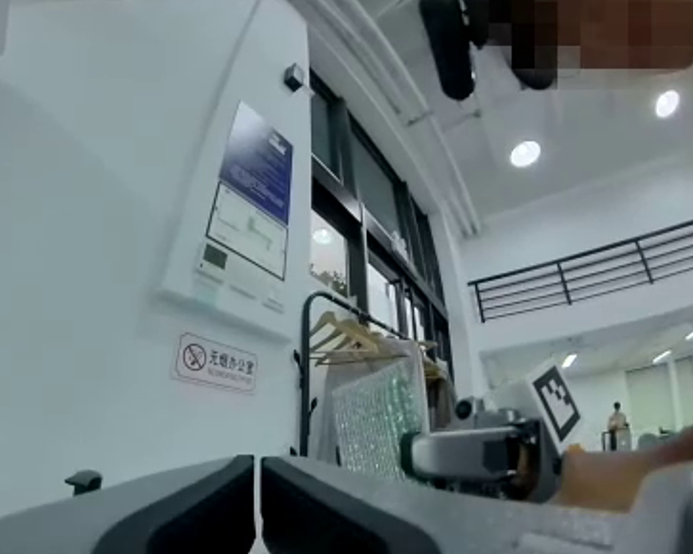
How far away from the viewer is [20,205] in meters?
0.325

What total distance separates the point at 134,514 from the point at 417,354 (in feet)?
3.691

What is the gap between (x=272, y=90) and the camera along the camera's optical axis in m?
1.324

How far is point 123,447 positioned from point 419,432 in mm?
558

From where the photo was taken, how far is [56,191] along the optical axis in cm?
39.9

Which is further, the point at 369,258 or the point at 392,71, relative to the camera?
the point at 392,71

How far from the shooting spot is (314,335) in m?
1.011

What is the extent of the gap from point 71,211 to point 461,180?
617.2 centimetres

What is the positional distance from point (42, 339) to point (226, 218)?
55.9 cm

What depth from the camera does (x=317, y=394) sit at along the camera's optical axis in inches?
36.21

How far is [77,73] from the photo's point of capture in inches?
19.14

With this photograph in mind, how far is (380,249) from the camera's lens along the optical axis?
2776mm

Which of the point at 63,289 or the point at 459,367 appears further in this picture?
the point at 459,367

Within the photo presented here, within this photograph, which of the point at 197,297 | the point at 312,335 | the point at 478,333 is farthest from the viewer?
the point at 478,333

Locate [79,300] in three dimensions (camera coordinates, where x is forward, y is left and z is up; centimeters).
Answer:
(39.5, 50.0, -3.1)

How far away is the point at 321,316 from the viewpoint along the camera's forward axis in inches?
41.54

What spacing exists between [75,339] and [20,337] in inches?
4.09

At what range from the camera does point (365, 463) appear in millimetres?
176

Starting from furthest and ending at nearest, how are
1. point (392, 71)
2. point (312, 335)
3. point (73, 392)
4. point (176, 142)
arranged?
1. point (392, 71)
2. point (312, 335)
3. point (176, 142)
4. point (73, 392)

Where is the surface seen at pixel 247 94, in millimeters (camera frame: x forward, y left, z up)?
(1111, 376, 800)

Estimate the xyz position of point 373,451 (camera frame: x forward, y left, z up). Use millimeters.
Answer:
(174, -23, -113)

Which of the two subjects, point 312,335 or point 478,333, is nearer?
point 312,335
